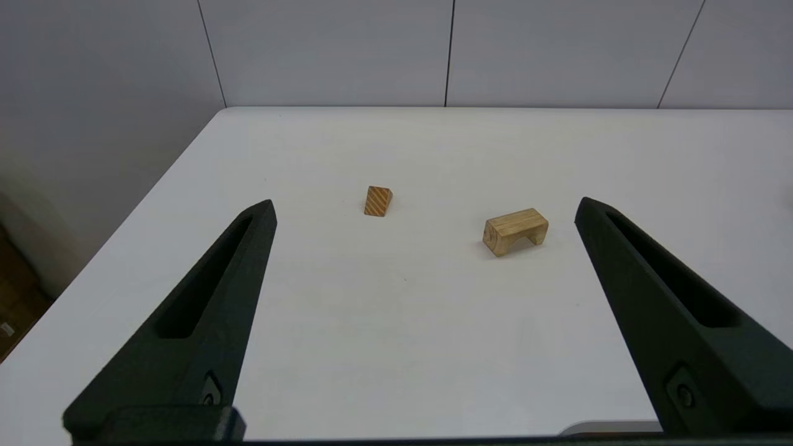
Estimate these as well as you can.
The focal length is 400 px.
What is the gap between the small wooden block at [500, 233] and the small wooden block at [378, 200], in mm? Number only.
117
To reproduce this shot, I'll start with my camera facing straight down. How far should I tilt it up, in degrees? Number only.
52
